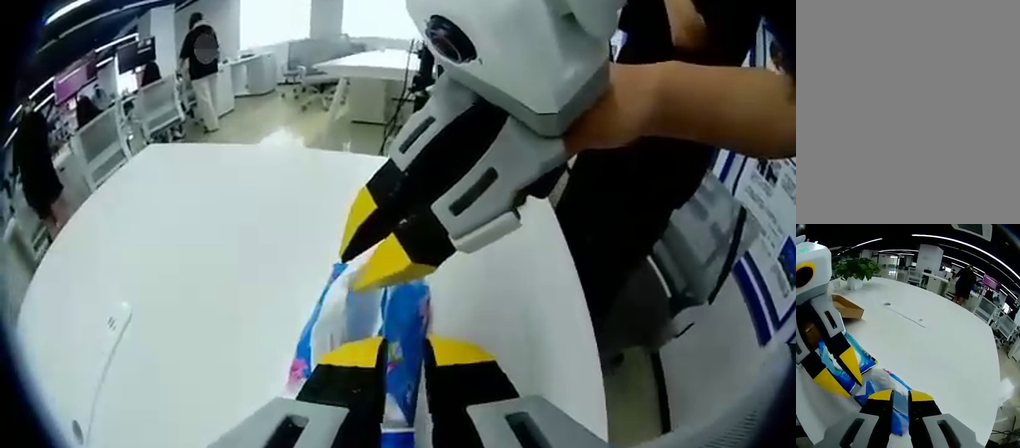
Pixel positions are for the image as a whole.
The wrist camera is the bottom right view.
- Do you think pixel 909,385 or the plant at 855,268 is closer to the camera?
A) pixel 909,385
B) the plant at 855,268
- A)
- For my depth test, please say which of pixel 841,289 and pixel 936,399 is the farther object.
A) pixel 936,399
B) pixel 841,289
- B)
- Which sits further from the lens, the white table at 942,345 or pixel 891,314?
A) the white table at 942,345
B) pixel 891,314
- B)
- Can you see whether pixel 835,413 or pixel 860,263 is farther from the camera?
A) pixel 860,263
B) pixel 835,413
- A)
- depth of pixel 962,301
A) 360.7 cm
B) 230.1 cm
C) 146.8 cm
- B)
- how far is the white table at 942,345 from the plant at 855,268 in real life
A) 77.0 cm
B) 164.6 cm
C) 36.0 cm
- A)
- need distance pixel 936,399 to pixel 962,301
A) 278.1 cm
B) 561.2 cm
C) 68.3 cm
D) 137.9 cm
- A)
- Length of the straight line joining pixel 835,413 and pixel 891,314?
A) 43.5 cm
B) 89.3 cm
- A)
